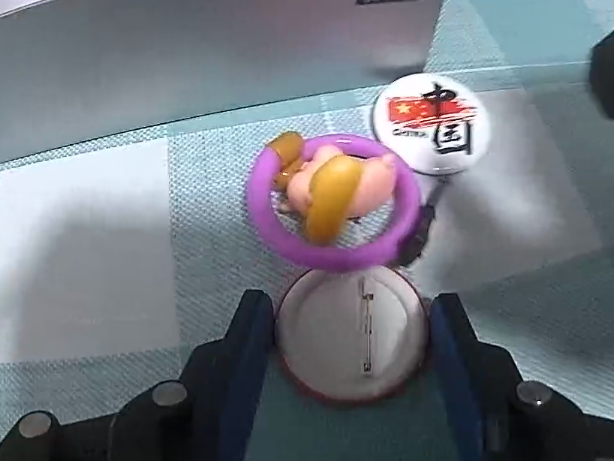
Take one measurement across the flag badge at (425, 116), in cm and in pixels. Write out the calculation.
Physical size ≈ 4.2 cm
Opposite edges: (389, 85), (478, 161)
Size in pixels = √((478 − 389)² + (161 − 85)²) = 117 px
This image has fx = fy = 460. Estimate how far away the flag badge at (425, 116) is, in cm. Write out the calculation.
Depth = focal length × physical size ÷ size in pixels = 460 × 4.2 ÷ 117 = 16.5 cm
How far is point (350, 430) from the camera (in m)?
0.112
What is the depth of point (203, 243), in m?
0.137
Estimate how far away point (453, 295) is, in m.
0.113
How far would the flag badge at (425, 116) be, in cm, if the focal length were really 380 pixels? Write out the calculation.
Depth = focal length × physical size ÷ size in pixels = 380 × 4.2 ÷ 117 = 13.6 cm
